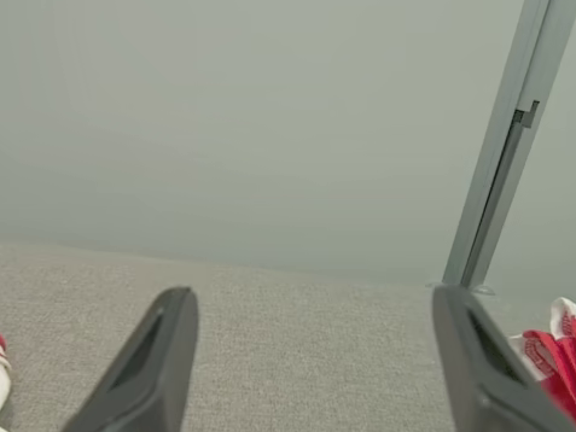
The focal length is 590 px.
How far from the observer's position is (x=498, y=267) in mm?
807

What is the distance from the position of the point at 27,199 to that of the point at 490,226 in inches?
22.92

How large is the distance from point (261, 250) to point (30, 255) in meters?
0.345

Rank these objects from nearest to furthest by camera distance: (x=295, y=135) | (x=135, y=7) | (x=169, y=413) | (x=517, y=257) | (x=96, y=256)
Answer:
(x=169, y=413), (x=96, y=256), (x=135, y=7), (x=295, y=135), (x=517, y=257)

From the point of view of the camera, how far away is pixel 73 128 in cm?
69.1

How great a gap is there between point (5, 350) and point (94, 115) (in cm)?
41.2

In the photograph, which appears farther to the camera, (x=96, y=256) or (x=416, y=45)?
(x=416, y=45)

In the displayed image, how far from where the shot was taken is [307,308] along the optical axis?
1.370 ft

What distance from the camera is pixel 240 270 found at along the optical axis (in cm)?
46.6

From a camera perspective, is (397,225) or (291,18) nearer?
(291,18)

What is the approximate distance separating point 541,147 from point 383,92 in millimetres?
224

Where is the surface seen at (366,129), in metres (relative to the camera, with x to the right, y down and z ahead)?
(0.094, -0.102, 0.715)

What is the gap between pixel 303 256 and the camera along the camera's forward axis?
767 mm

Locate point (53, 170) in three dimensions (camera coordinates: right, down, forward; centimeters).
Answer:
(-26.9, -5.1, 70.7)

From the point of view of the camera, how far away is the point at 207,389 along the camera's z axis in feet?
1.019

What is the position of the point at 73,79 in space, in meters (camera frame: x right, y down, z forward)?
(-0.232, -0.148, 0.672)

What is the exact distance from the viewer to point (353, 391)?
32.4cm

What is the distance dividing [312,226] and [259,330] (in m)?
0.386

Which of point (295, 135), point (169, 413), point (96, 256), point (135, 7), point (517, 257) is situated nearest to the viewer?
point (169, 413)

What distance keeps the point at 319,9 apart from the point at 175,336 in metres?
0.624

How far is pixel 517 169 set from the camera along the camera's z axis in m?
0.754

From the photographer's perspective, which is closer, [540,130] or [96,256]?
[96,256]

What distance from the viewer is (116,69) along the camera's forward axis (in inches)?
26.41
